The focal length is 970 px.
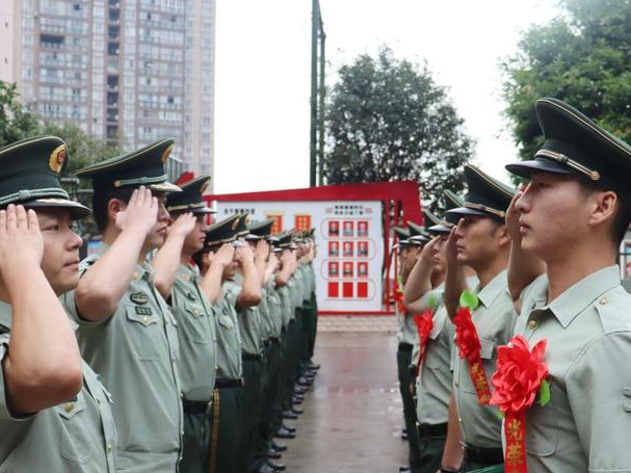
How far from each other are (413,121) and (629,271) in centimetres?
1043

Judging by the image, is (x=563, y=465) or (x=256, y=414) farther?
(x=256, y=414)

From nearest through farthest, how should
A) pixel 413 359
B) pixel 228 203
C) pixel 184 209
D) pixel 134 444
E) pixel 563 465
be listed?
1. pixel 563 465
2. pixel 134 444
3. pixel 184 209
4. pixel 413 359
5. pixel 228 203

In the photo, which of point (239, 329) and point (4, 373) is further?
point (239, 329)

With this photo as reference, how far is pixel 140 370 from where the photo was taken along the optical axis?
3.42 meters

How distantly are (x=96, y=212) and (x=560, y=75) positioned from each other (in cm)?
1948

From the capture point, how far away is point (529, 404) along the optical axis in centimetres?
206

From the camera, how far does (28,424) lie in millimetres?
2211

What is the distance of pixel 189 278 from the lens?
4.74m

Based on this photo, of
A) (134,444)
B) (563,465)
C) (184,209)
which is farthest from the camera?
(184,209)

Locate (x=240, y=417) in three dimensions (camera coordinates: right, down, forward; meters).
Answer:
(-0.42, 1.02, 5.43)

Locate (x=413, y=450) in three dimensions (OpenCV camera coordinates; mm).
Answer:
(672, 1477, 6583)

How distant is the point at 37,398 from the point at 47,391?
0.03 m

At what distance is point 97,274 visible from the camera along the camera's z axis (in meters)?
2.86

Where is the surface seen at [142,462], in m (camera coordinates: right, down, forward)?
(-0.58, 0.77, 3.31)

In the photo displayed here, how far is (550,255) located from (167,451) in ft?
5.60

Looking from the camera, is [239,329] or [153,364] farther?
[239,329]

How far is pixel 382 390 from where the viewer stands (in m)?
12.0

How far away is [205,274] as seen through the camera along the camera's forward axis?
18.5ft

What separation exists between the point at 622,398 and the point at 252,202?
58.2 ft

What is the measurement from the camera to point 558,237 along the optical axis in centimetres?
222

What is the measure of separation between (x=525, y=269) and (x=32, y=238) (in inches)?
66.4

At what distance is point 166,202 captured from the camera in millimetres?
4640
